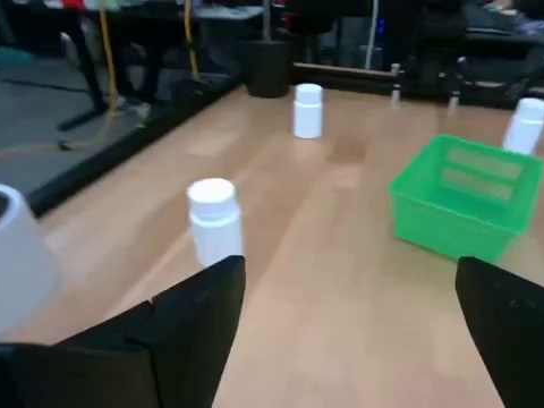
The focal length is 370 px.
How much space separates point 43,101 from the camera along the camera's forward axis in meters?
3.27

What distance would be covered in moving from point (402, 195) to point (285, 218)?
12.0 cm

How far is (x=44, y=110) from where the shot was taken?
3096 mm

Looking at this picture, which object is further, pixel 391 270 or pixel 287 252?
pixel 287 252

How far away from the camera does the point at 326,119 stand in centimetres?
58.9

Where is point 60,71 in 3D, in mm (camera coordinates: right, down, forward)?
(-2169, -1362, 3988)

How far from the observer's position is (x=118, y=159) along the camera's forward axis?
0.48 metres

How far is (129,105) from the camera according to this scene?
9.874ft

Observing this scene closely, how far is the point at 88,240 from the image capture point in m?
0.35

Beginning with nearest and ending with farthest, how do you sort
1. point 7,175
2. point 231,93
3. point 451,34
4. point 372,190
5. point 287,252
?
point 287,252, point 372,190, point 451,34, point 231,93, point 7,175

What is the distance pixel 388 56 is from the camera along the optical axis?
103.3cm

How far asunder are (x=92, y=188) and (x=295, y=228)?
0.24m

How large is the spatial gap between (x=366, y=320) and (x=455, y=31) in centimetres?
55.5

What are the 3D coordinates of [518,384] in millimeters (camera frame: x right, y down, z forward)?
(53, 39, 73)

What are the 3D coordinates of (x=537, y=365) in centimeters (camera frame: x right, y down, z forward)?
(5.3, 3.2, 6.8)

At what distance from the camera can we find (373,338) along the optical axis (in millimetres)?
254

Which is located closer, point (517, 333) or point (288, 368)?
point (517, 333)

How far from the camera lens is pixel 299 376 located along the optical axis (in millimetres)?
234

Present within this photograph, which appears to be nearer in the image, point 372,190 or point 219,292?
point 219,292

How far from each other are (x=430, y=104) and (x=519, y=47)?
560 mm

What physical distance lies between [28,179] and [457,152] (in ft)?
7.94

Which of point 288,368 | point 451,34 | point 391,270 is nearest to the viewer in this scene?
point 288,368

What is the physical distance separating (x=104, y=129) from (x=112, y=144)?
253.6 centimetres
